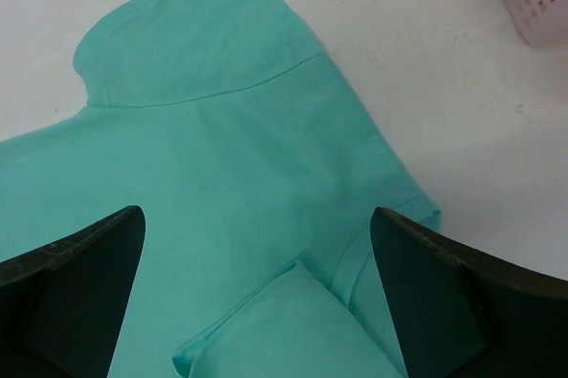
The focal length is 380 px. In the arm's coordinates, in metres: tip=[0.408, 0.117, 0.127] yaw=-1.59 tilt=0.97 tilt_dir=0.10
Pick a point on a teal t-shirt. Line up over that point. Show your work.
Teal t-shirt: at (222, 123)
Spot straight below the gripper: (280, 203)
Error right in the image ≈ -0.043 m
Error up in the image ≈ 0.058 m
Image right, in the arm's axes = (cos(yaw), sin(yaw)) = (cos(-1.59), sin(-1.59)) = (-0.019, -1.000)
Image up, in the arm's axes = (-sin(yaw), cos(yaw)) = (1.000, -0.019)
Move = error right × image right + error up × image up = -0.043 × (-0.019, -1.000) + 0.058 × (1.000, -0.019) = (0.059, 0.042) m
Target = tip + move = (0.408, 0.117) + (0.059, 0.042) = (0.467, 0.159) m
Distance to move = √(0.059² + 0.042²) = 0.072 m
Already lined up (within 0.02 m)? 0.072 ≥ 0.02, so no
